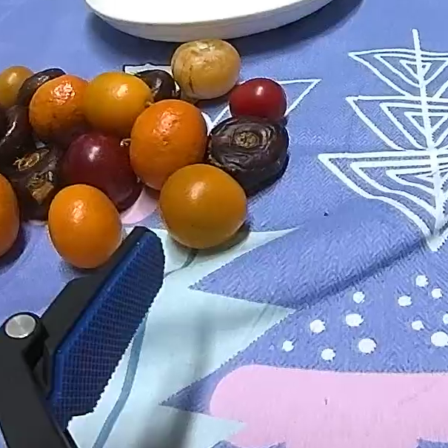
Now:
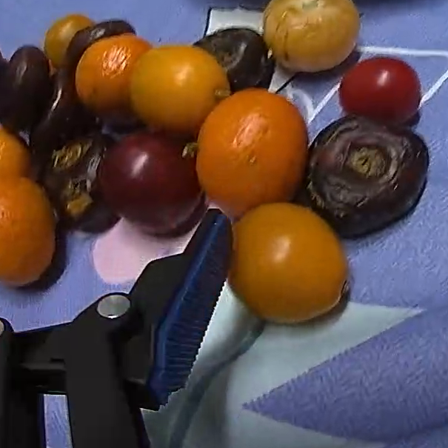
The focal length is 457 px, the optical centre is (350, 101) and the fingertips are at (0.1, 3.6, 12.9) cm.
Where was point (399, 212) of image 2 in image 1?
[274, 169]
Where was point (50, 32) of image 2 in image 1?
out of view
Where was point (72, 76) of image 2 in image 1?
[26, 110]
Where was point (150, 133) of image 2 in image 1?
[97, 132]
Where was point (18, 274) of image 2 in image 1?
out of view
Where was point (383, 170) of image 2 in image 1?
[259, 143]
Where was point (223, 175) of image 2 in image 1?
[149, 155]
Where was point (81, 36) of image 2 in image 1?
[29, 82]
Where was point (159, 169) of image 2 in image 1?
[107, 156]
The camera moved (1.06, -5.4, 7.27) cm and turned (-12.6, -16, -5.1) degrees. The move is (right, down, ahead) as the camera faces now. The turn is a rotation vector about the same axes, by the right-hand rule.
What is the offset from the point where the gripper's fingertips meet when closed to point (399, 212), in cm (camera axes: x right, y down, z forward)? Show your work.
Same point in image 1: (274, 169)
Lens distortion: small
Without the rotation = (274, 169) rotated by (12.6, 16, 5.1) degrees = (402, 66)
Shift in y = 66 − 212 = -146 px
Pixels from centre = 66 − 101 = -35 px
Depth = (focal length × move down − pixels from centre × move ahead) / shift = (457 × (-5.4) − (-35) × 7.27) / (-146) = (-2467.8 − (-254.45)) / (-146) = -2213.35 / (-146) = 15.2 cm
Right of the camera = (x − centre x) × depth / focal length = (399 − 350) × 15.2 / 457 = 1.6 cm
Down from the camera = (y − centre y) × depth / focal length = (212 − 101) × 15.2 / 457 = 3.7 cm
From the fingertips = (right, down, depth) − fingertips = (1.6, 3.7, 15.2) − (0.1, 3.6, 12.9) = (1.5, 0.1, 2.3) cm
Between the fingers? no
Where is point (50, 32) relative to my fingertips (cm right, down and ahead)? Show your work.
Same point in image 1: out of view, so can't triangulate
Depth by eye ≈ 22.1 cm
Right of the camera ≈ -17.3 cm
Down from the camera ≈ -4.0 cm
From the fingertips = (right, down, depth) − fingertips = (-17.3, -4.0, 22.1) − (0.1, 3.6, 12.9) = (-17.4, -7.6, 9.2) cm
Between the fingers? no
